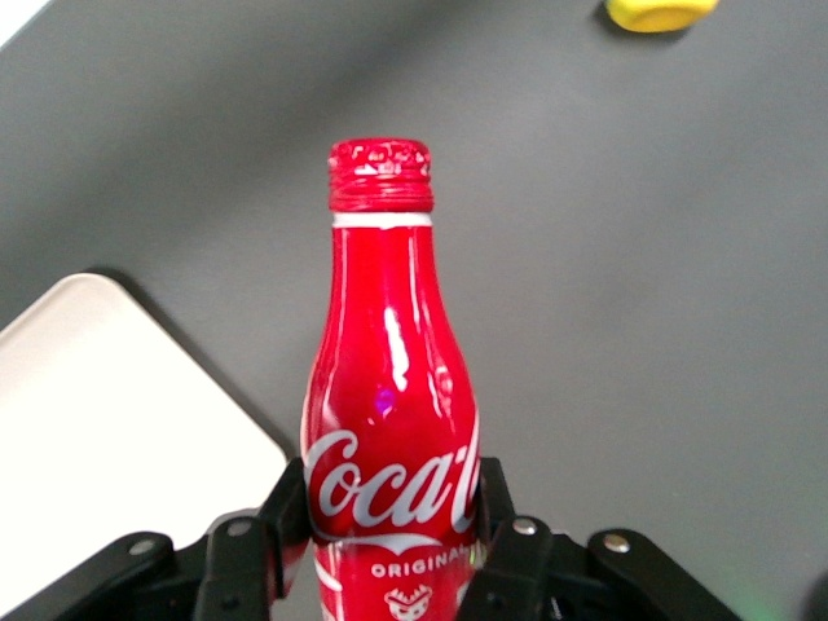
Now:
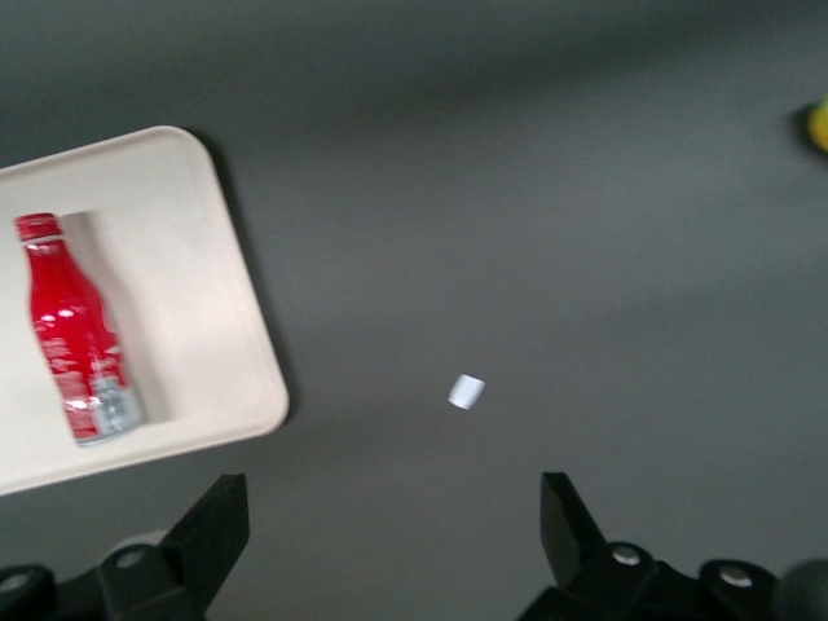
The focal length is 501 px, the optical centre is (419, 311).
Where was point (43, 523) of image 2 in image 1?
out of view
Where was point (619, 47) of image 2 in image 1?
[416, 27]
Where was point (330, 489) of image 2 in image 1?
hidden
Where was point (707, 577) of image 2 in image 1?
on the gripper
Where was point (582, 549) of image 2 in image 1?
on the gripper
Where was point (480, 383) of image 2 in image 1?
hidden
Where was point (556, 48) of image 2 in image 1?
[364, 53]
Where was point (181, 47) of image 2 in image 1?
[51, 203]
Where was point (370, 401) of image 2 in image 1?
hidden
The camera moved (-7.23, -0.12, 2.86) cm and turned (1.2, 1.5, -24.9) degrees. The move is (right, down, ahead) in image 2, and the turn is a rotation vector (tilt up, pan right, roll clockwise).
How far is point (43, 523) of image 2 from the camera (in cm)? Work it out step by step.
Same point in image 1: out of view, so can't triangulate
Depth by eye ≈ 46.8 cm
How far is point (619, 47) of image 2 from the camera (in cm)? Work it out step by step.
Same point in image 1: (416, 27)
Lens distortion: small
With the camera's turn undone = (416, 27) rotated by (-1.2, -1.5, 24.9) degrees = (519, 63)
Disparity in x = 519 - 619 = -100 px
Pixels from centre = 519 - 419 = 100 px
Depth = (focal length · move right - pixels from centre · move ahead) / disparity = (501 · (-7.23) - 100 · 2.86) / (-100) = (-3622.23 - 286) / (-100) = -3908.23 / (-100) = 39.1 cm
